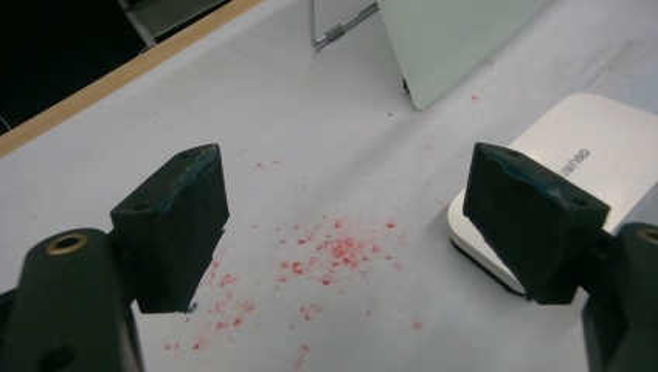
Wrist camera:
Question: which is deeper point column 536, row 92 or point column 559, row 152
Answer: point column 536, row 92

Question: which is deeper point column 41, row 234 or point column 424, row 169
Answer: point column 41, row 234

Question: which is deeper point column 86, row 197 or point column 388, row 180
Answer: point column 86, row 197

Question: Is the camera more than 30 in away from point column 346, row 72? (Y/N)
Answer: N

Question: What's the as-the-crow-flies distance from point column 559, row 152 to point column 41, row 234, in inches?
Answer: 14.9

